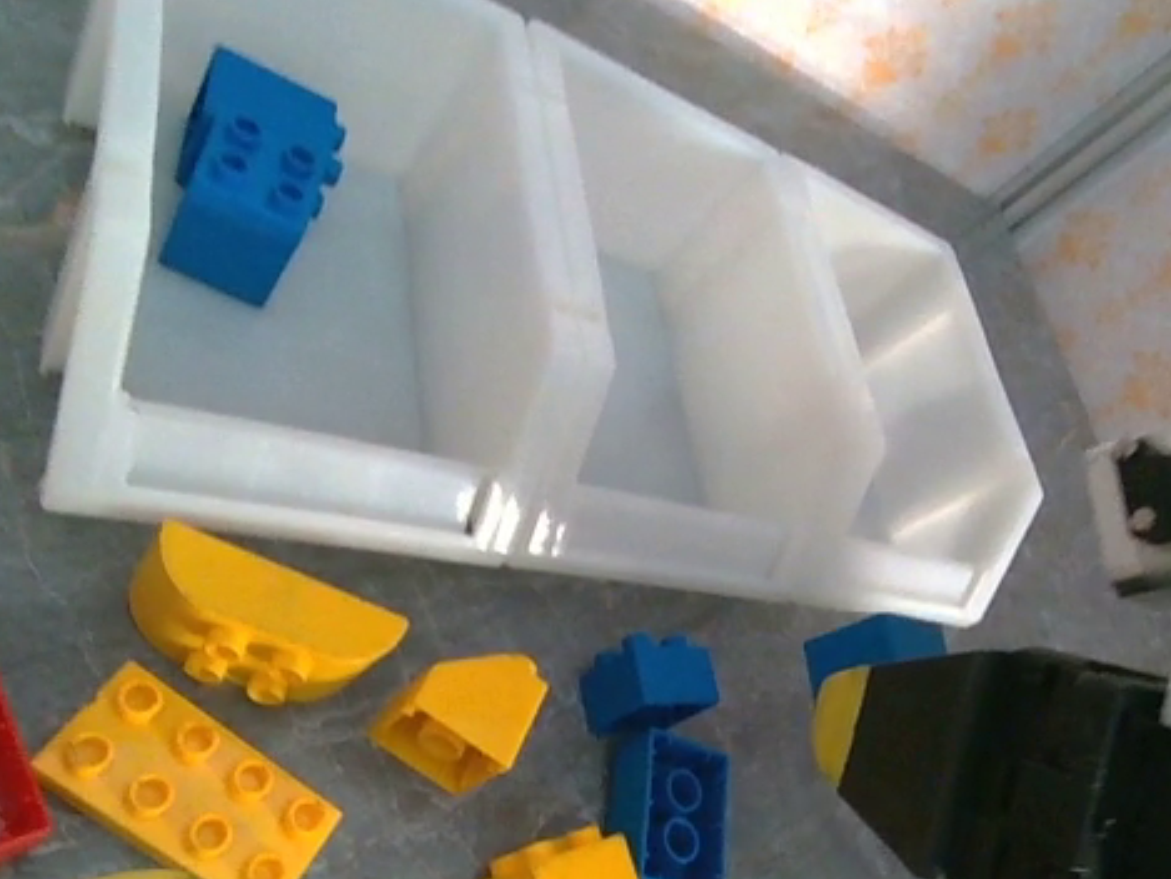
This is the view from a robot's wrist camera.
The yellow brick at [141, 762] would end up on which side, left or right, if the picture were turned through 180°?
(1) left
(2) right
=> (2) right
To swap the places of the yellow brick at [141, 762] and the blue lego at [667, 777], which way in the image must the blue lego at [667, 777] move, right or left?
(1) right
(2) left
=> (2) left
